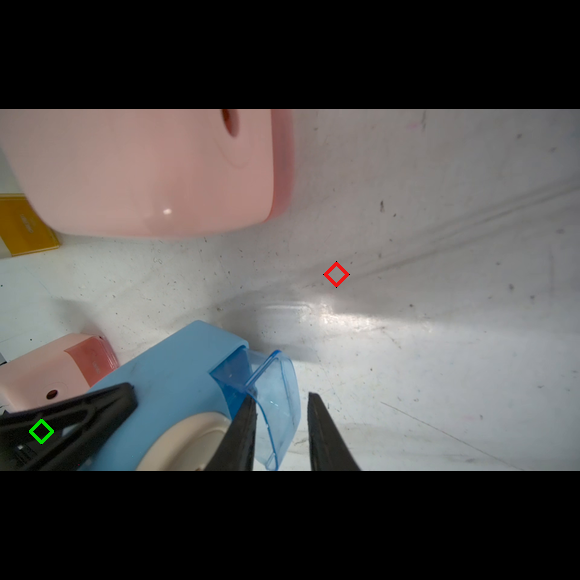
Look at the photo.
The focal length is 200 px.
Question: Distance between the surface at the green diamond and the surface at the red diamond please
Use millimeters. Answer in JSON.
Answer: {"result_mm": 150}

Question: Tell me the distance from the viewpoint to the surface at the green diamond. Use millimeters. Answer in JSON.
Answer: {"result_mm": 84}

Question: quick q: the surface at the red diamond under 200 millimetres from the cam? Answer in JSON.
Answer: {"result": true}

